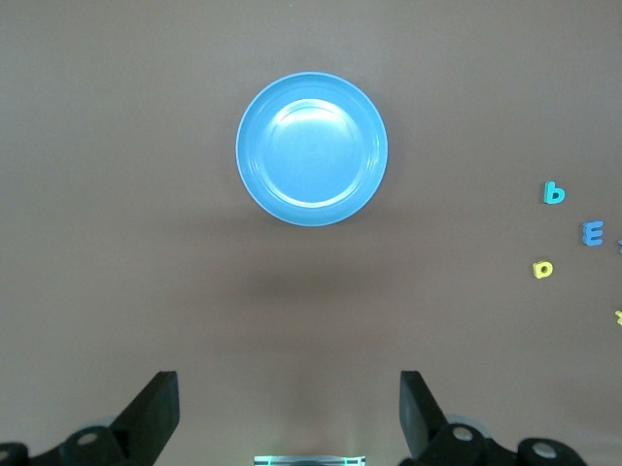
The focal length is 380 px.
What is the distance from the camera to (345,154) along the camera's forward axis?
50.8 centimetres

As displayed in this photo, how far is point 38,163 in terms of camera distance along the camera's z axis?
509 millimetres

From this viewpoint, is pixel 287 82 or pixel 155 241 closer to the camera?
pixel 287 82

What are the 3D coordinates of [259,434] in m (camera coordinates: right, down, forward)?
(-0.091, 0.333, 0.631)

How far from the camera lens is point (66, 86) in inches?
19.07

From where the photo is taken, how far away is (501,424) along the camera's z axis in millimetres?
634

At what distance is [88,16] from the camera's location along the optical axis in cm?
46.4

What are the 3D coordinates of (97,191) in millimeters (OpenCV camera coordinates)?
(-301, -63, 520)

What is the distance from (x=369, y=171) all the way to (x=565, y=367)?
0.460 metres

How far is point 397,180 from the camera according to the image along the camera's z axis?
0.523 meters

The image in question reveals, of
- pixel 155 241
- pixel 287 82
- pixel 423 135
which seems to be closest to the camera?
pixel 287 82

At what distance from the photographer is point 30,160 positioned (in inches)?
19.99

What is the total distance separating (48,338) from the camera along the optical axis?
0.578 meters

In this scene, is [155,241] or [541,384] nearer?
[155,241]

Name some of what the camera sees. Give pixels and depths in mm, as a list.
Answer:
- blue plate (311, 149): 506 mm

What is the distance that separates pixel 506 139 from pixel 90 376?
2.362 feet

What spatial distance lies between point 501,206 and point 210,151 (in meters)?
0.414

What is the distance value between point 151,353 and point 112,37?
451 mm
